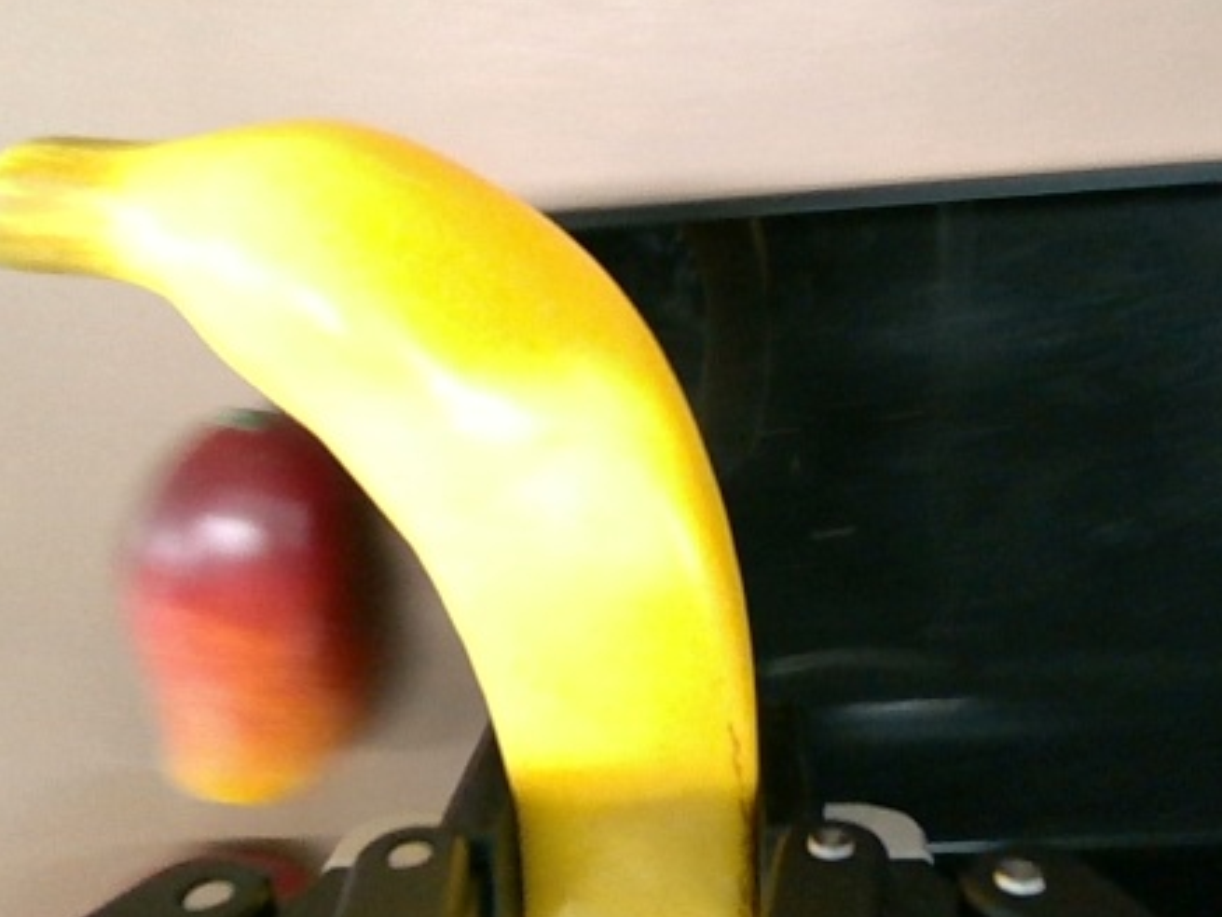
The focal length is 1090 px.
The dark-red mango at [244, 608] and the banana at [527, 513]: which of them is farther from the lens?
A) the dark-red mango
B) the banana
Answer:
A) the dark-red mango
